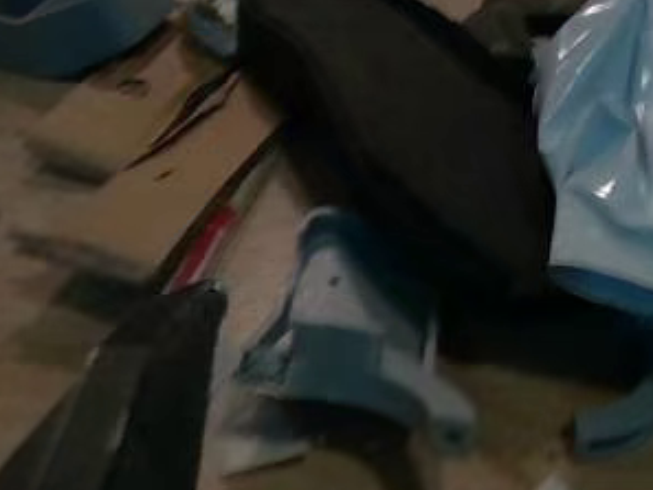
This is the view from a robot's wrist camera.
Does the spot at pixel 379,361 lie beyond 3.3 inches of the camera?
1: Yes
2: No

1

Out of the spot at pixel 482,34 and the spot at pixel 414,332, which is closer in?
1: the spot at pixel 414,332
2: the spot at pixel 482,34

1

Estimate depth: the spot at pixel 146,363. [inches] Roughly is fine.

3 inches

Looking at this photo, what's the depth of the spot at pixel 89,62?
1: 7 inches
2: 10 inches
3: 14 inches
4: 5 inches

3

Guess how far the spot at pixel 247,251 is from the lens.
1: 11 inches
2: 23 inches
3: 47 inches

1

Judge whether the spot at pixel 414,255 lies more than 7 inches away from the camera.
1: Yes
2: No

1

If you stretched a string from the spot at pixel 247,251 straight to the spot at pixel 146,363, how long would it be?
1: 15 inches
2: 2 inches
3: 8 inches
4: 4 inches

3

